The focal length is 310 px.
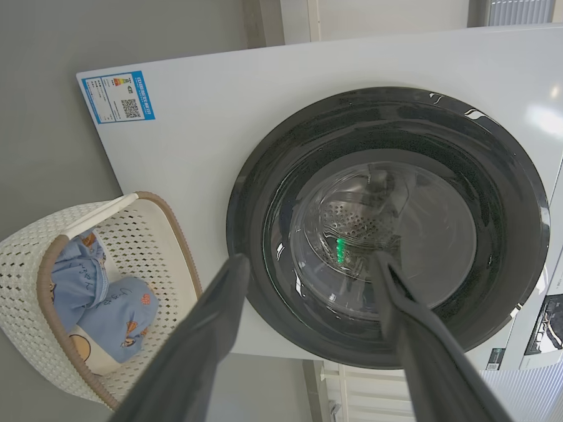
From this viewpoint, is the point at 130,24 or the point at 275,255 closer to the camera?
the point at 275,255

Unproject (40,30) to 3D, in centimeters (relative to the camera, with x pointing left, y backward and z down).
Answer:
(33.3, -44.5, -25.0)

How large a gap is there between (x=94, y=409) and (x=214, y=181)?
419 mm

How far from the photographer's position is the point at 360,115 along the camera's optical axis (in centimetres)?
36.0

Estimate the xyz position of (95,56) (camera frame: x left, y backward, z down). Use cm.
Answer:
(30.5, -53.1, -25.4)

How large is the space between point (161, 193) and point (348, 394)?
1.954m

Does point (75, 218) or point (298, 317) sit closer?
point (75, 218)

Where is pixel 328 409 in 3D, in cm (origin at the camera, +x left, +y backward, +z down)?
(-31.6, -202.8, 133.1)

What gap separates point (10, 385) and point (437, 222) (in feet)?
2.024

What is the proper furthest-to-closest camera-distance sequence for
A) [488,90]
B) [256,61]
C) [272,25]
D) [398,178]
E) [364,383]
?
[364,383], [272,25], [398,178], [256,61], [488,90]

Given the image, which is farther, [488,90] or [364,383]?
[364,383]

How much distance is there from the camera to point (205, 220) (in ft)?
1.760

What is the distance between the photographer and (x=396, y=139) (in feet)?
1.249

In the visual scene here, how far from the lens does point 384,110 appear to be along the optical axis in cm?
35.0

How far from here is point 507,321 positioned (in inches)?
17.02

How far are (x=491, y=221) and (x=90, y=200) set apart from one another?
0.611 metres

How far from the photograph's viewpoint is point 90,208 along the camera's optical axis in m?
0.408

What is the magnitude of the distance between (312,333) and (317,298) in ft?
0.204

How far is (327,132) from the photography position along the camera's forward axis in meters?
0.382

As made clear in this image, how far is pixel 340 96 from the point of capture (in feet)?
1.173

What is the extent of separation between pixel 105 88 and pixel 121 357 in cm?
39.5

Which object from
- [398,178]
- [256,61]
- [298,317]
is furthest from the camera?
[298,317]

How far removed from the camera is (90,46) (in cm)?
52.1
